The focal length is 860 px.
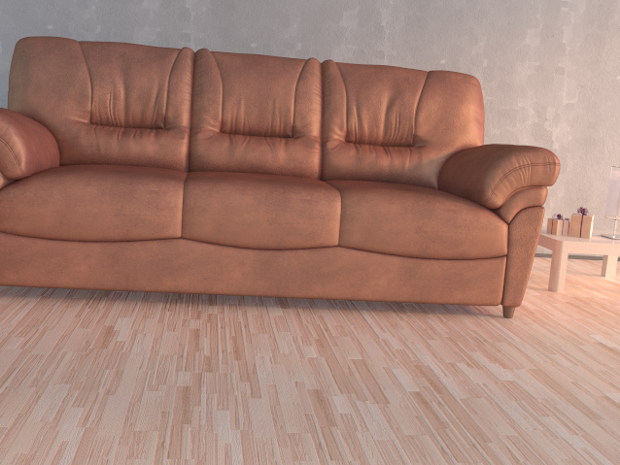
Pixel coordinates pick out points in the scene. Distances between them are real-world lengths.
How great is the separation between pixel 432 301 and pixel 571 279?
1410 mm

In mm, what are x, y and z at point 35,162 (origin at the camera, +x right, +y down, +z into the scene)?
(-964, -244, 3088)

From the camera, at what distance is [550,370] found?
8.37ft

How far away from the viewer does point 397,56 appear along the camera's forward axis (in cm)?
479

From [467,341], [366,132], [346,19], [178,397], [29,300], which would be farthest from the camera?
[346,19]

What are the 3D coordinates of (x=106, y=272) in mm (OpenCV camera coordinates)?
(-709, 140, 3034)

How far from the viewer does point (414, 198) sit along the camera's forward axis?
315cm

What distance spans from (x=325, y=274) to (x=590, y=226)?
1.56m

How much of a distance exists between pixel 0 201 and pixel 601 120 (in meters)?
3.44

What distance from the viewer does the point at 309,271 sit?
123 inches

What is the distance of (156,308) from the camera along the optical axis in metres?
3.04

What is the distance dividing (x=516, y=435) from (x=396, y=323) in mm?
1097

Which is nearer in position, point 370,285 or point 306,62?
point 370,285

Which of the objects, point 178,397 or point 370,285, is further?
point 370,285

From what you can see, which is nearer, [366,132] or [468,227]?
[468,227]

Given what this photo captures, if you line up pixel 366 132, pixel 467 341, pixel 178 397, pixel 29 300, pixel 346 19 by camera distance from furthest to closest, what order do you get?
pixel 346 19 → pixel 366 132 → pixel 29 300 → pixel 467 341 → pixel 178 397

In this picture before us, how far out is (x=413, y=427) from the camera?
6.49ft

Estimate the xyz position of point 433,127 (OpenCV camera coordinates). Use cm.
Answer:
(55, -46, 381)

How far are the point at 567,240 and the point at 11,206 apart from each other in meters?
2.38

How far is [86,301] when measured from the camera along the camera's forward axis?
10.1 ft

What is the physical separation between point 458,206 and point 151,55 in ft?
4.93

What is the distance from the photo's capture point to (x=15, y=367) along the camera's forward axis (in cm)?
225

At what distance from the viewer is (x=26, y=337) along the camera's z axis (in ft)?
8.37
